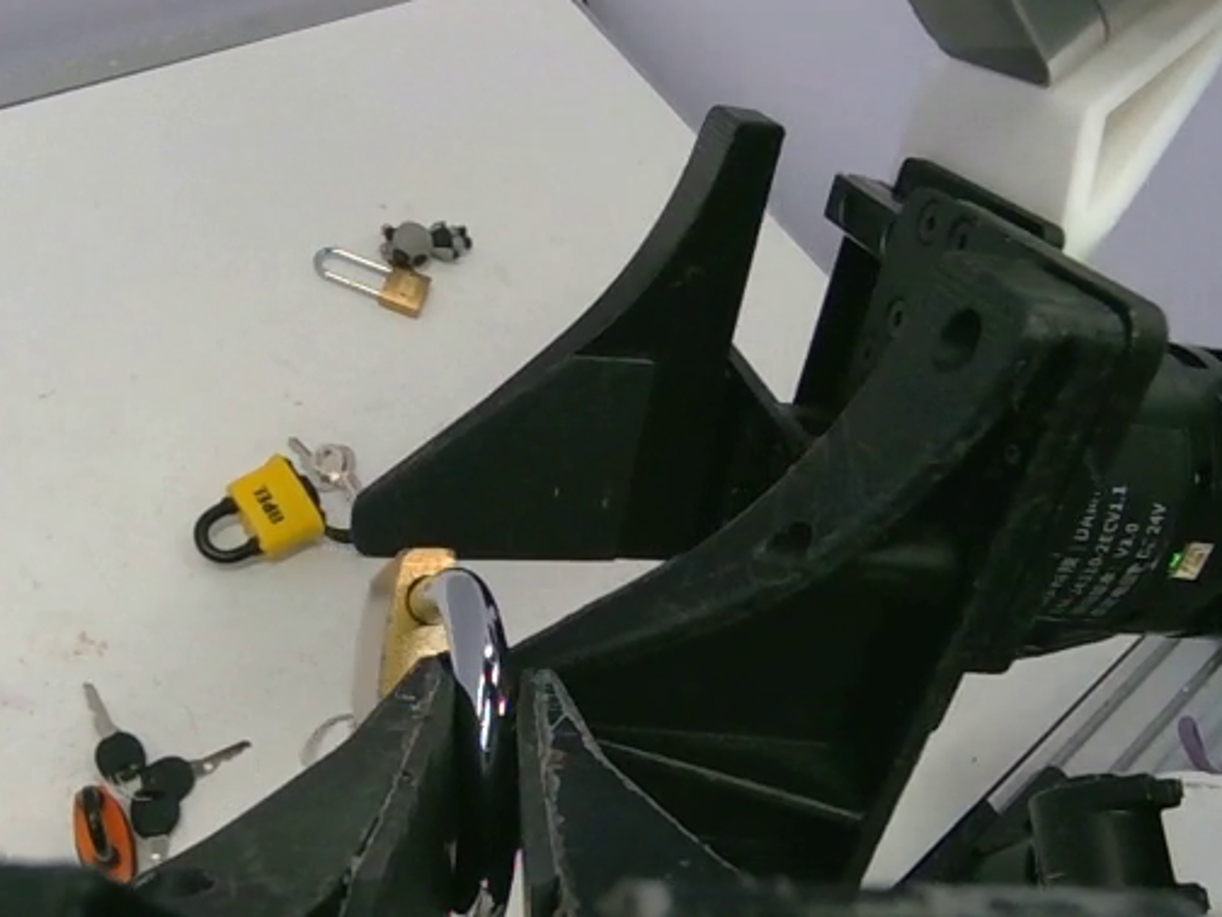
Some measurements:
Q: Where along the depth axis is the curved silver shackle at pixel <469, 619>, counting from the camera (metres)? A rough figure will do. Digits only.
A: 0.15
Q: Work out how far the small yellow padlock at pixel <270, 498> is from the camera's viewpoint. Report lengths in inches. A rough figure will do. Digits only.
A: 22
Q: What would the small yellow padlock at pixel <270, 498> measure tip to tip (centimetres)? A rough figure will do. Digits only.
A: 7
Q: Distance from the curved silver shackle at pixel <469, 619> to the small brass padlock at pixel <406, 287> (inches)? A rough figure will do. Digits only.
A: 22
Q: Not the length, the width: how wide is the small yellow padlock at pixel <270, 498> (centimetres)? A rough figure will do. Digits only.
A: 5
